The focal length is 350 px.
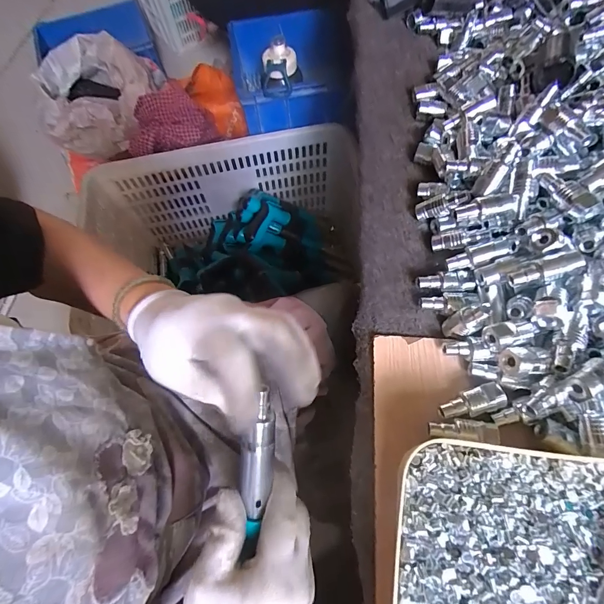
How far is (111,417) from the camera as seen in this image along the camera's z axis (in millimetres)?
265

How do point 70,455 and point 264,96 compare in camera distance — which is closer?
point 70,455

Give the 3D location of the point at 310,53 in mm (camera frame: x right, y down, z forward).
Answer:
(22, -628, 874)

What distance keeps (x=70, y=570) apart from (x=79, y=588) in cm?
1.2

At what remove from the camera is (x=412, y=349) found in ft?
1.04

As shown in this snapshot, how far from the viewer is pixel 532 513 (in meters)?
0.23

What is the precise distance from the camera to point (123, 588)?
23.6 cm

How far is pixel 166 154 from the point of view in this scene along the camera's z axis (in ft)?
2.49

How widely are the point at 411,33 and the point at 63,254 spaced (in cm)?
53.3

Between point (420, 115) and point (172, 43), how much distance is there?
4.438 feet

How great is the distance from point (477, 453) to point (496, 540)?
0.167 feet

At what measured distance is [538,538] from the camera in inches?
8.63

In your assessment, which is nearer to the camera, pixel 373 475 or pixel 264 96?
pixel 373 475

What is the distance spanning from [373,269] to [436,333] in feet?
0.29

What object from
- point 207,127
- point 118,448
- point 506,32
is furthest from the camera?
point 207,127

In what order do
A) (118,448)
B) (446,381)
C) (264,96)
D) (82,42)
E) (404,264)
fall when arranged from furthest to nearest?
(82,42) → (264,96) → (404,264) → (446,381) → (118,448)

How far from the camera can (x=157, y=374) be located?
9.74 inches

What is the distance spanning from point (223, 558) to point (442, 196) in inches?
14.12

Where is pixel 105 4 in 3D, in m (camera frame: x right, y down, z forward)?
(-0.764, -1.155, 1.346)

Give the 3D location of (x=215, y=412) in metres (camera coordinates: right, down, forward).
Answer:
(-0.107, 0.138, 0.431)

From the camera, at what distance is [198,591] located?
223 mm

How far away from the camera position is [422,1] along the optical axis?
47.5 cm

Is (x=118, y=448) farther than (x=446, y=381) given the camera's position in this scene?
No
